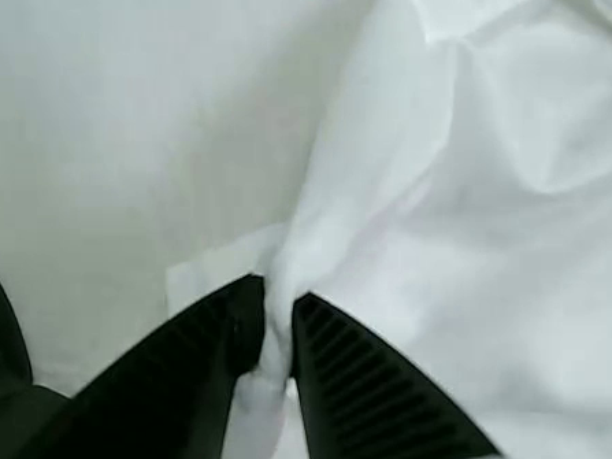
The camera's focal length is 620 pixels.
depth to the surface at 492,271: 17.8cm
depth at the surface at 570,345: 17.4cm
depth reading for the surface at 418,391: 10.0cm
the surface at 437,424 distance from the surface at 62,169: 18.7cm
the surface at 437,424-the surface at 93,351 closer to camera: The surface at 437,424
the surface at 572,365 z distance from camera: 17.4cm
